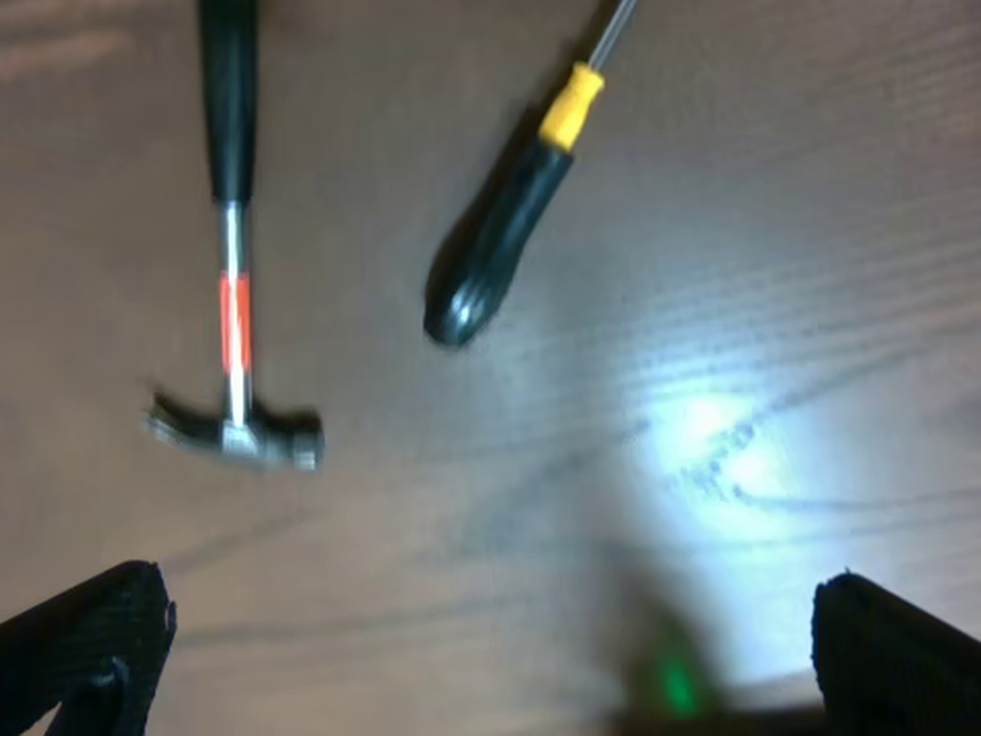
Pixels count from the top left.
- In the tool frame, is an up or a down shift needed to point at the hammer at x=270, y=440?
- Move down.
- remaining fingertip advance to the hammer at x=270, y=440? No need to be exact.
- 15 centimetres or so.
